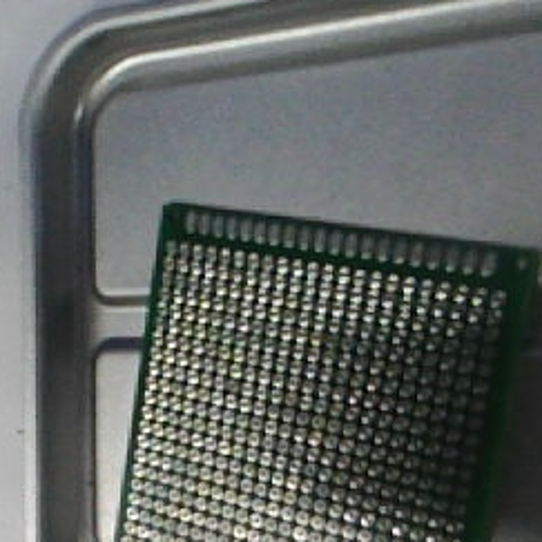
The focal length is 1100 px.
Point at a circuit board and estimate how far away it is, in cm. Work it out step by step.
Position in the image: (328, 378)
Edge pixels: (131, 461), (491, 524)
Size in the image = √((491 - 131)² + (524 - 461)²) = 365 px
True size ≈ 5.9 cm
Depth = focal length · true size / size in the image = 1100 · 5.9 / 365 = 17.8 cm
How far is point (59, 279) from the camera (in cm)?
19.2
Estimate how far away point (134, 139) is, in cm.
18.7
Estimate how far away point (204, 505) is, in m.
0.180
